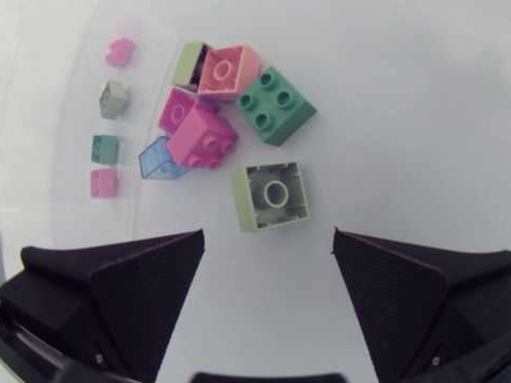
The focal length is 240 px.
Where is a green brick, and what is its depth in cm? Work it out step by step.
Position in the image: (276, 111)
Edges: (252, 127), (293, 88)
Span in pixels = √((293 − 252)² + (127 − 88)²) = 57 px
Actual span ≈ 2.9 cm
Distance from the camera = focal length × actual span / span in pixels = 240 × 2.9 / 57 = 12.2 cm
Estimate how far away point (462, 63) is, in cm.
9.0
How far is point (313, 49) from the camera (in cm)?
13.2
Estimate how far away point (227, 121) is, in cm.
15.8
